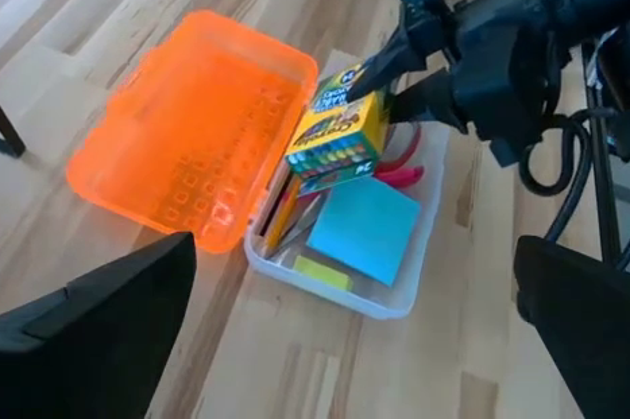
> Taking the top-left corner as the origin, which would have the minimum y pixel coordinate, the green-yellow packet at (x=336, y=134) or the small yellow block at (x=323, y=272)?
the green-yellow packet
> If the photo is trimmed a little at a time from the top, which of the light-blue notepad at (x=362, y=231) or the green-yellow packet at (x=336, y=134) gets cut off first?
the green-yellow packet
